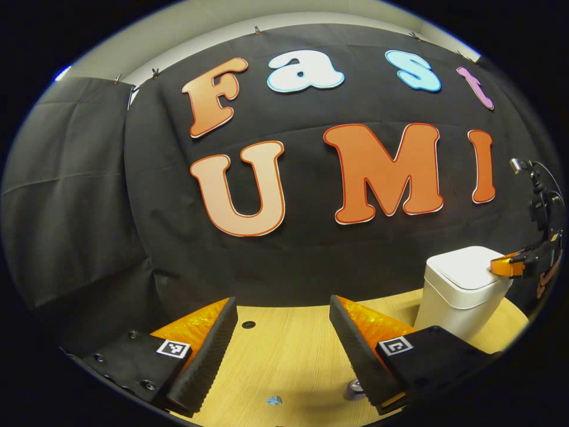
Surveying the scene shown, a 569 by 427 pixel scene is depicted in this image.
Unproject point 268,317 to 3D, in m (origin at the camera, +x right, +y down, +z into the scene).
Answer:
(-0.060, 0.444, 0.615)

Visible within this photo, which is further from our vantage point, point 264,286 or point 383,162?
point 264,286

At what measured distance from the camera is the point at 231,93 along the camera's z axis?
1.626ft

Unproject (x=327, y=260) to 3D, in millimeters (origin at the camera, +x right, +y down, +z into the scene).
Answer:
(140, 171, 588)

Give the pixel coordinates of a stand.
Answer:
[540,201]

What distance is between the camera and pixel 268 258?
62.0 centimetres

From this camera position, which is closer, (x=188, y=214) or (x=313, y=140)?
(x=313, y=140)

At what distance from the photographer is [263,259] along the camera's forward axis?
0.62m

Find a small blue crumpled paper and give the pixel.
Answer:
(274, 400)

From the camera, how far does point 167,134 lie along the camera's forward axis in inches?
21.99

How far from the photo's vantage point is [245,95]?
0.49m

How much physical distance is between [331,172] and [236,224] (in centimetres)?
34.3

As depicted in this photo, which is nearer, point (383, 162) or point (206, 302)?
point (383, 162)

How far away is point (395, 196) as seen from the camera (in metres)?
0.49

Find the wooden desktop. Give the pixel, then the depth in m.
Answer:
(288,350), 0.425 m

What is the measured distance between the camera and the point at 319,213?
1.806ft

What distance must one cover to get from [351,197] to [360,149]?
0.523 ft

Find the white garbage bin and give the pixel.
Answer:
(460,293)

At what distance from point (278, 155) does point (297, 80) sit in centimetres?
29.0

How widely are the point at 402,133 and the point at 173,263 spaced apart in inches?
36.41

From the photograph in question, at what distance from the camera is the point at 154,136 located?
541 mm
